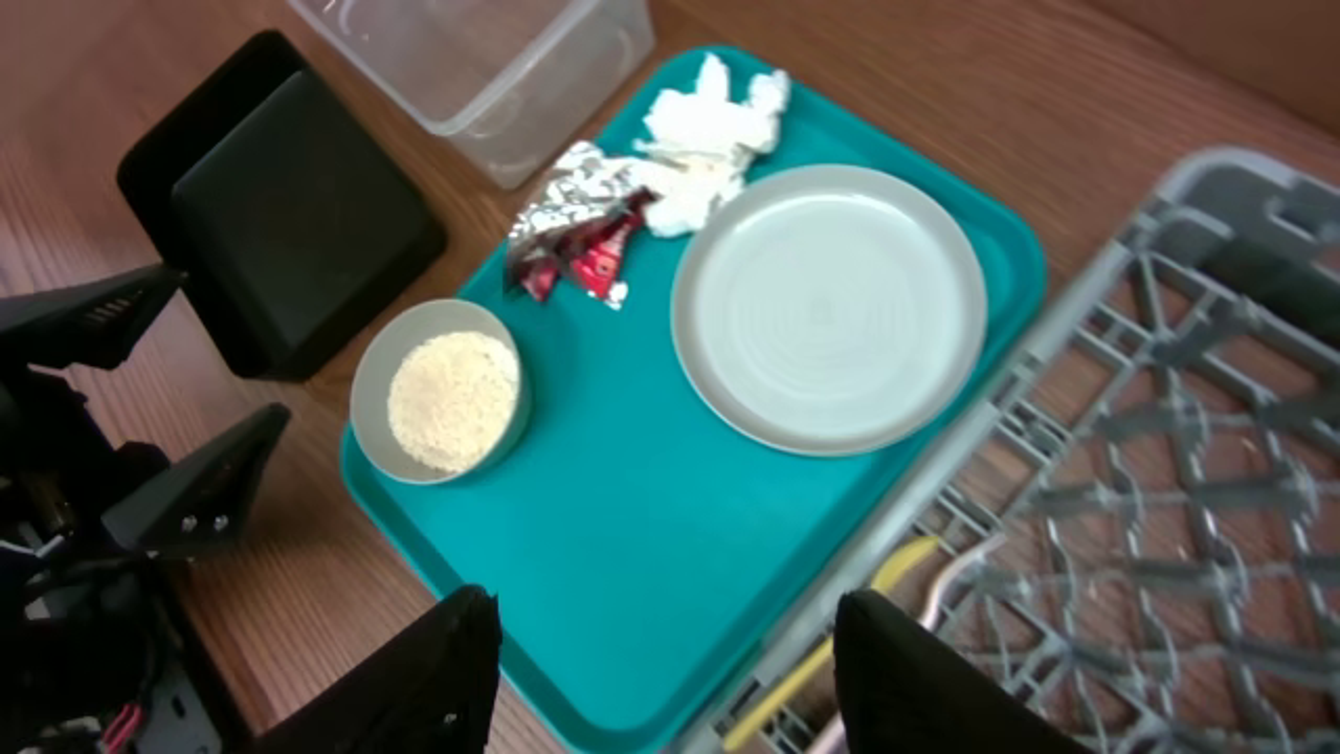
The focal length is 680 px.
Does the width of the white plate at (830, 290) exceed 0.26 m?
(A) Yes
(B) No
B
I'd like the distance from the camera to the dishwasher rack at (1142, 449).
(A) 0.720 m
(B) 2.814 m
(C) 1.423 m
(D) 0.364 m
D
How far away from the viewer does the white plate at (830, 290) sit?
(A) 0.947 m
(B) 0.432 m
(C) 0.640 m
(D) 0.292 m
B
